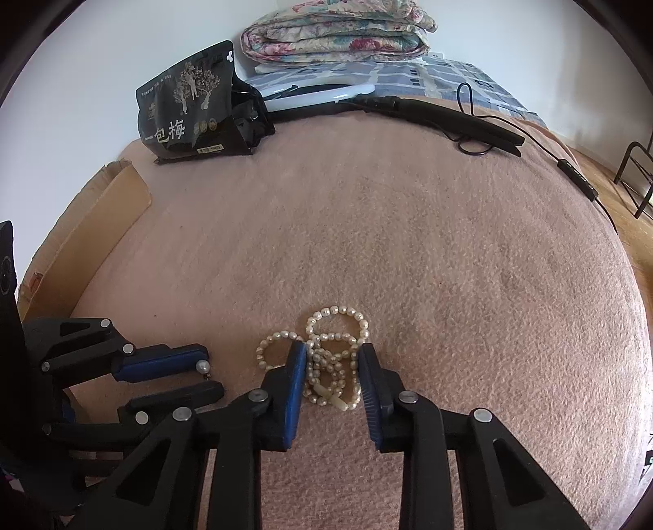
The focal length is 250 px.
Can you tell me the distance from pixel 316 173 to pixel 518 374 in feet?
0.714

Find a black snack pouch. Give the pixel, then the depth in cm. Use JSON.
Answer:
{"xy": [188, 102], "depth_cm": 22.5}

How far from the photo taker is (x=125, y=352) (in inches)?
3.95

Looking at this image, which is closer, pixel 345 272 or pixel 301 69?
pixel 345 272

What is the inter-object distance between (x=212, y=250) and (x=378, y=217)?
12.7cm

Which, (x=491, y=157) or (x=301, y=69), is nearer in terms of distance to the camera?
(x=491, y=157)

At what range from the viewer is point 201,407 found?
114mm

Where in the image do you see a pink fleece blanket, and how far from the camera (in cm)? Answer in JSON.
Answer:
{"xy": [449, 253], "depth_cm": 14.6}

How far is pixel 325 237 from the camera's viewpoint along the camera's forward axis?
0.548ft

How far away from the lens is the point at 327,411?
10.9 centimetres

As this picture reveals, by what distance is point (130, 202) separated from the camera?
0.217 m

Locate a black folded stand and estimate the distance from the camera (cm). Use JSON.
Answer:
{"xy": [449, 118], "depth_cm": 22.6}

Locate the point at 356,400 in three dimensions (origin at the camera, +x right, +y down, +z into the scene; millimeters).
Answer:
(14, 55, 109)

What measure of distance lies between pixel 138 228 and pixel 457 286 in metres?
0.312

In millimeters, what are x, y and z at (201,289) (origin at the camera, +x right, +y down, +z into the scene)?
(-88, 4, 159)

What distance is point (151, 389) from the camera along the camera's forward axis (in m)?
0.123

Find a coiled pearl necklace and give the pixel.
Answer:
(333, 359)

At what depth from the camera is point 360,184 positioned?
195 mm

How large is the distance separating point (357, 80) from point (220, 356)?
1.661 ft

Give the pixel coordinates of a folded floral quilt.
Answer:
[338, 34]

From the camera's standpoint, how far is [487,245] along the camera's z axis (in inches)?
5.70

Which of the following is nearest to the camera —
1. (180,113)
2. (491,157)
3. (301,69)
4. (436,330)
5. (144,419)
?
(144,419)

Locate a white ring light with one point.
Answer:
(322, 95)
